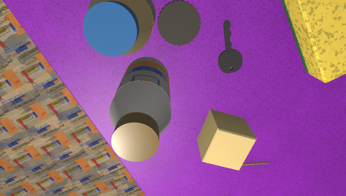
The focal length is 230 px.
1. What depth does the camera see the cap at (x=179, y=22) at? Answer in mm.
220 millimetres
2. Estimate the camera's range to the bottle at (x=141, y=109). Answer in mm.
157 millimetres
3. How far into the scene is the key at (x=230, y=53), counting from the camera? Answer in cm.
24.4 centimetres
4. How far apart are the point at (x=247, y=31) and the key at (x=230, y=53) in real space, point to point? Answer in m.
0.028 metres
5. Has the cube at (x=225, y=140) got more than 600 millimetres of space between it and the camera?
no
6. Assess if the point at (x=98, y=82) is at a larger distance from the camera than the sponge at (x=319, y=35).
yes
